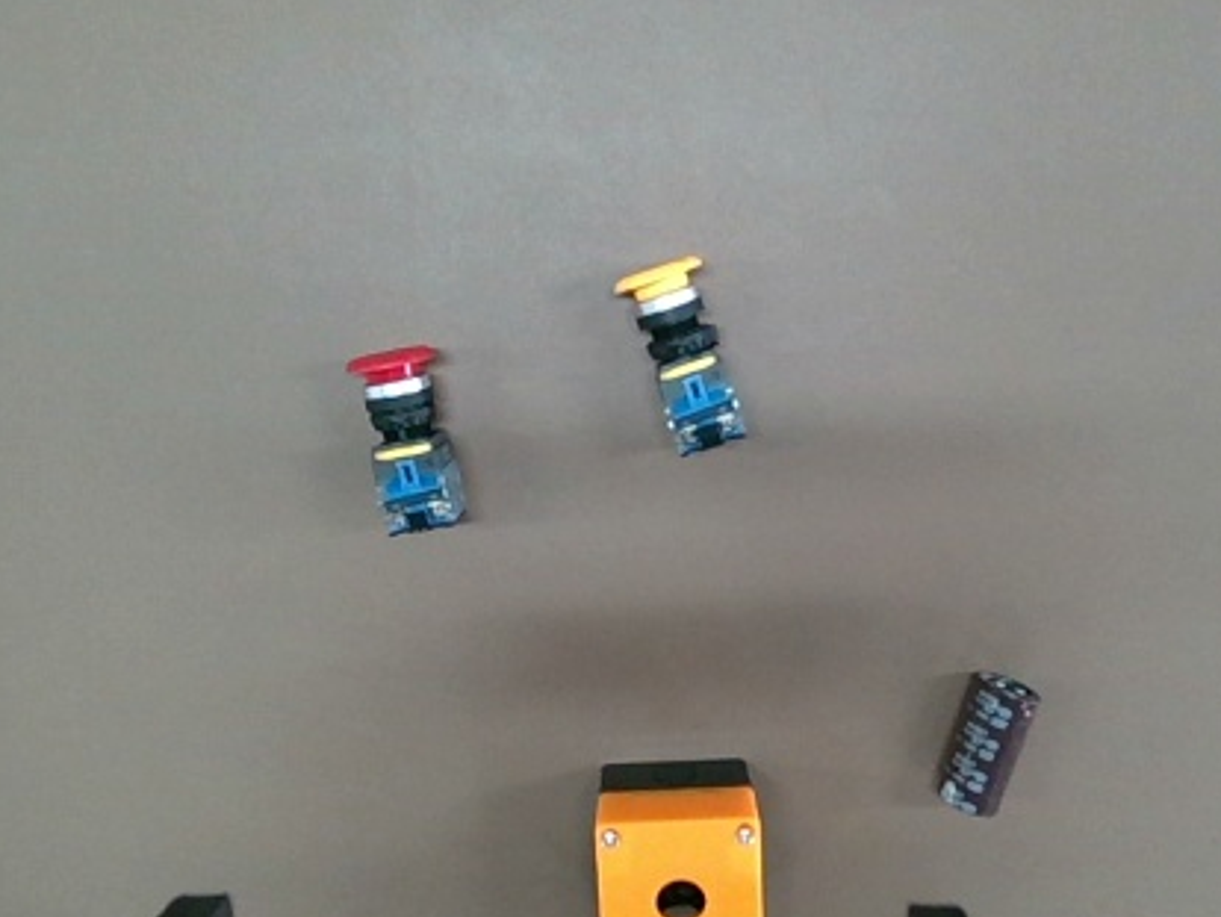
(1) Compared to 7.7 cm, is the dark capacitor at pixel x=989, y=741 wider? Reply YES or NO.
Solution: NO.
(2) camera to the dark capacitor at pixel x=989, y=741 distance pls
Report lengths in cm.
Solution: Looks like 52.5 cm.
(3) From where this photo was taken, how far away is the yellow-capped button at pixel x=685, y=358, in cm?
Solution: About 48.1 cm from the camera.
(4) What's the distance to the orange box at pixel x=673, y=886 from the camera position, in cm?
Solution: 51.8 cm.
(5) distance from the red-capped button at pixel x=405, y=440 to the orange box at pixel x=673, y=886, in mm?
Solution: I get 233 mm.
